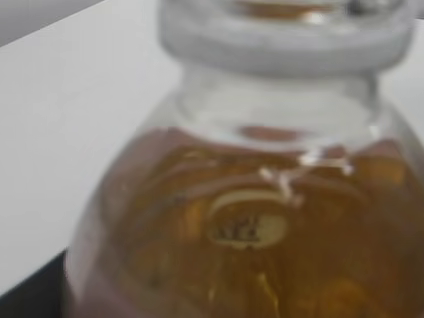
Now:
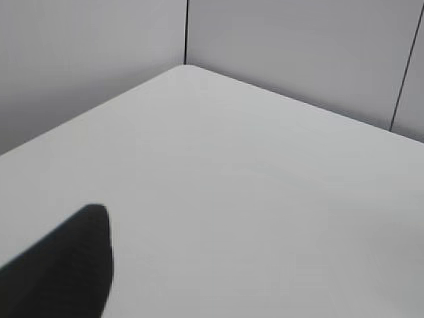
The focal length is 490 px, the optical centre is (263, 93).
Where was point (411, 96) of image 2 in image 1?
out of view
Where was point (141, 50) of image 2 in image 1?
out of view
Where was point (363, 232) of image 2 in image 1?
[401, 104]
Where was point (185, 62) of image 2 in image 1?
out of view
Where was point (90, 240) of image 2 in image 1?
on the gripper
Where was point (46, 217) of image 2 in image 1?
out of view
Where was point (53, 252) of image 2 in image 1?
on the gripper
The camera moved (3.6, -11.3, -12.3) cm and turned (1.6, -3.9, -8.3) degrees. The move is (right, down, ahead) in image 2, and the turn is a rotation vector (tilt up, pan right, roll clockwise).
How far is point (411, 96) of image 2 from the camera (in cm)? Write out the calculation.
In image 1: out of view, so can't triangulate
Depth by eye ≈ 74.4 cm
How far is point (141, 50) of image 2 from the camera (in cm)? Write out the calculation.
In image 1: out of view, so can't triangulate
Depth by eye ≈ 80.7 cm
